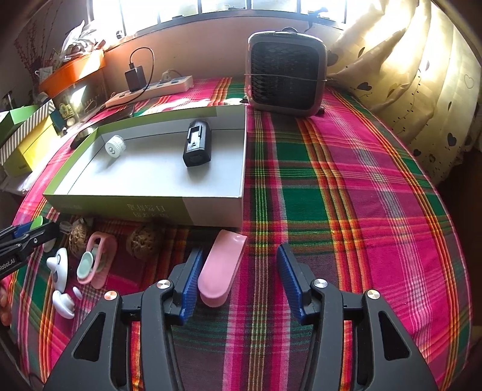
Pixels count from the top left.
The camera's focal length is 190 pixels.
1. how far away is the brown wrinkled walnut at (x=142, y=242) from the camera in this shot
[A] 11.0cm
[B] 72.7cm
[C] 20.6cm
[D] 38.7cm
A
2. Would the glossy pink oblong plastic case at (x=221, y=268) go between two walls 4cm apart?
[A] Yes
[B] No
A
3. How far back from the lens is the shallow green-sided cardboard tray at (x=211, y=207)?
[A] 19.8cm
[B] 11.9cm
B
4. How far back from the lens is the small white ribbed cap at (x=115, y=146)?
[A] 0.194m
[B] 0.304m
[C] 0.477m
A
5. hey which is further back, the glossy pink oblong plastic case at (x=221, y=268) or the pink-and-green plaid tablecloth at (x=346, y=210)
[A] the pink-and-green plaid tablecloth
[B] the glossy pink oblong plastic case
A
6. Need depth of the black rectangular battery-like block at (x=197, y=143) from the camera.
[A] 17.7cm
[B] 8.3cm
A
